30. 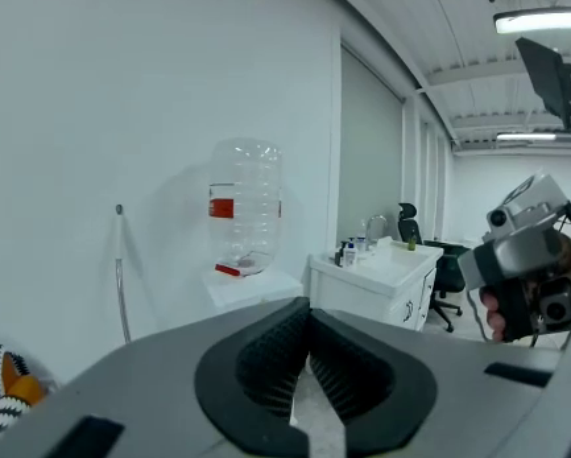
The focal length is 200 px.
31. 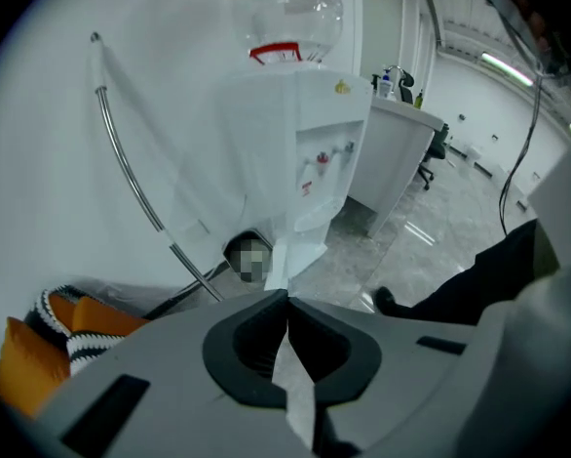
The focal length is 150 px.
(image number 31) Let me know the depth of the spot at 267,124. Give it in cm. 23.4cm
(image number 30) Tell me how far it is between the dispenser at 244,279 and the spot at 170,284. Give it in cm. 31.1cm
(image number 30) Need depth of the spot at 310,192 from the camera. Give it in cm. 109.1cm
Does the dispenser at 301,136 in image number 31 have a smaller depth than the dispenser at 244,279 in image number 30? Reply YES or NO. YES
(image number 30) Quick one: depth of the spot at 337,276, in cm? 99.1cm
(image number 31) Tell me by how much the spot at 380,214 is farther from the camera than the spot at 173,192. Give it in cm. 42.5cm
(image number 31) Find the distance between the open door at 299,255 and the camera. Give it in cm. 83.6cm
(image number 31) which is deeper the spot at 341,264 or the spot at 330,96 The spot at 341,264
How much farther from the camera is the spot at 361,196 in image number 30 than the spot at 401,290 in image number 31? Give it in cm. 92.9cm
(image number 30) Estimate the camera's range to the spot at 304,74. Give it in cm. 93.8cm
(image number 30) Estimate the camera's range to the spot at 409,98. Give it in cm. 209.4cm
